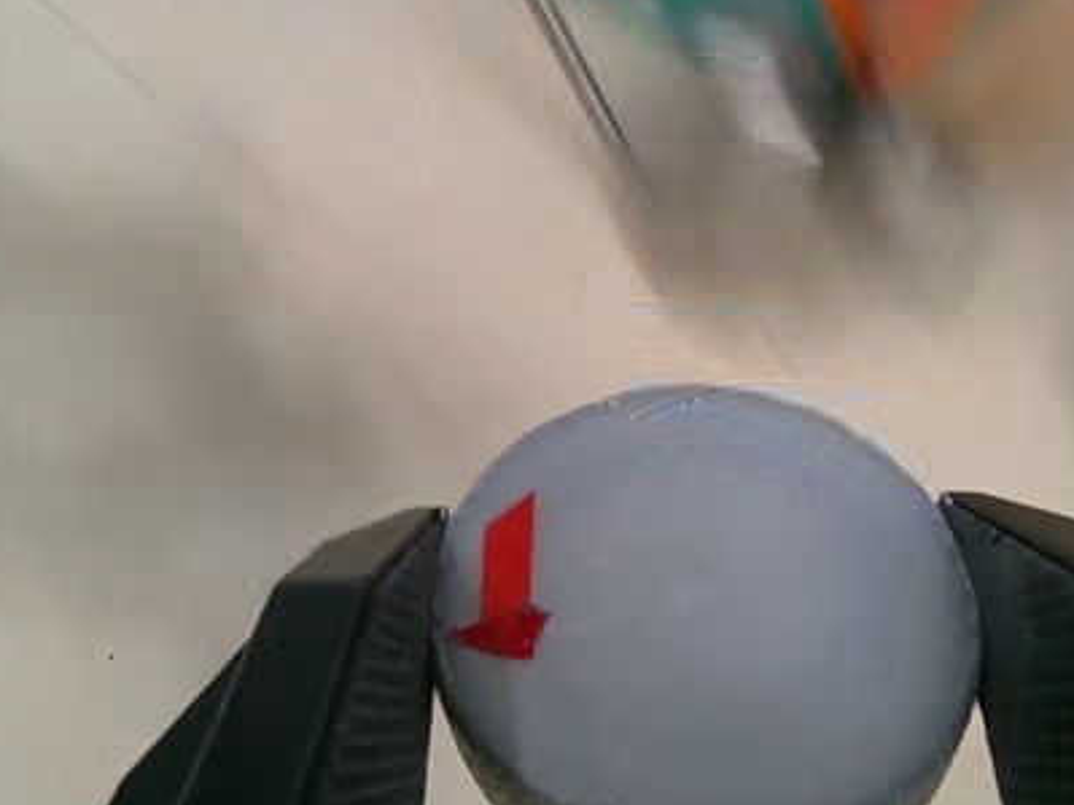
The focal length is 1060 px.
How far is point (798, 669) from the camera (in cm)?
8.3
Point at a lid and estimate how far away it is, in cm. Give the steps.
Position in the image: (701, 636)
Endpoints: (437, 624), (979, 665)
Size in the image = sqrt((979 - 437)^2 + (665 - 624)^2) = 544 px
Physical size: about 4.7 cm
Distance = focal length * physical size / size in the image = 1060 * 4.7 / 544 = 9.2 cm
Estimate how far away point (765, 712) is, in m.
0.081
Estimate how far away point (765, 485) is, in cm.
9.3
